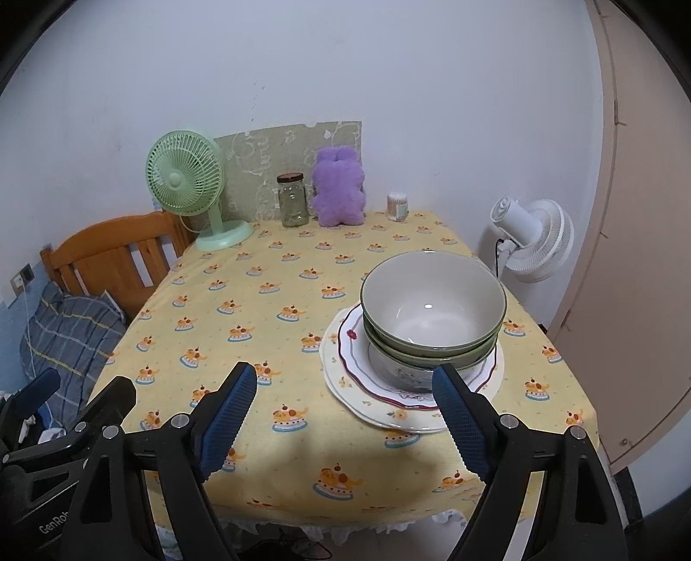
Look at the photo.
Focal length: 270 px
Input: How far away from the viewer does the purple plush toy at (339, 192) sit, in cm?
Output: 64.0 cm
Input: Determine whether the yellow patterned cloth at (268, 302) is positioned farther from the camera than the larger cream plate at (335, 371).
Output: yes
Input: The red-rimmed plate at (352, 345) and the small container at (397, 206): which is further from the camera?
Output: the small container
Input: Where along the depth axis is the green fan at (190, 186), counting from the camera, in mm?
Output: 480 mm
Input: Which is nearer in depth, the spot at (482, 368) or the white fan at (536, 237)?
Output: the spot at (482, 368)
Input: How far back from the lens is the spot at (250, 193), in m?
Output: 0.718 m
